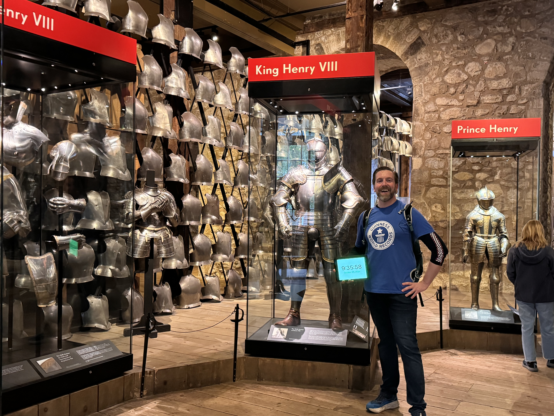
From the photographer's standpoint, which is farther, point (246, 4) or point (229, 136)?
point (246, 4)

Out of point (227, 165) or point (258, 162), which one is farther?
point (227, 165)

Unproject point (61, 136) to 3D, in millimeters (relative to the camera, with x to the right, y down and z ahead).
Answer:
(-1411, -469, 3254)

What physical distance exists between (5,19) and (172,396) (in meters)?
2.59

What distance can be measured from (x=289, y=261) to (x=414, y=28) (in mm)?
5440

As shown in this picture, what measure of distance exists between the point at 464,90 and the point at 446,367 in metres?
4.70

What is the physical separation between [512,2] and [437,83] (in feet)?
4.95

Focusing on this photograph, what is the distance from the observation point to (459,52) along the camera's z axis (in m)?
7.59

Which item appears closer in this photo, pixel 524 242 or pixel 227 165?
pixel 524 242

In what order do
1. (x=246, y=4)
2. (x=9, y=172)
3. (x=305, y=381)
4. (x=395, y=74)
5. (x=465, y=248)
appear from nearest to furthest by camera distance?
(x=9, y=172), (x=305, y=381), (x=465, y=248), (x=246, y=4), (x=395, y=74)

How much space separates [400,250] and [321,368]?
1276mm

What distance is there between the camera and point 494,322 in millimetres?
5012

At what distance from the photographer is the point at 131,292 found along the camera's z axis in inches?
139

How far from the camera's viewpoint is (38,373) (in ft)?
9.43

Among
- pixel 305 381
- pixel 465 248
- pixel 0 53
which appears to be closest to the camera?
pixel 0 53

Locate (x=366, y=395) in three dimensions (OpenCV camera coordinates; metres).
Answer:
(0.64, 1.34, 3.55)

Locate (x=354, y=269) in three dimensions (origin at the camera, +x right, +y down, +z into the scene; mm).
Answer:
(507, 404, 3266)

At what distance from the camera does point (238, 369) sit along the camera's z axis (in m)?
3.88

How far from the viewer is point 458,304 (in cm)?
530

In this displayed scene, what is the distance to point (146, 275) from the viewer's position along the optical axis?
186 inches

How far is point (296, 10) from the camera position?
8.52 metres

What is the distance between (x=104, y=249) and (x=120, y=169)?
22.5 inches

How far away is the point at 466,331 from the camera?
16.6 ft
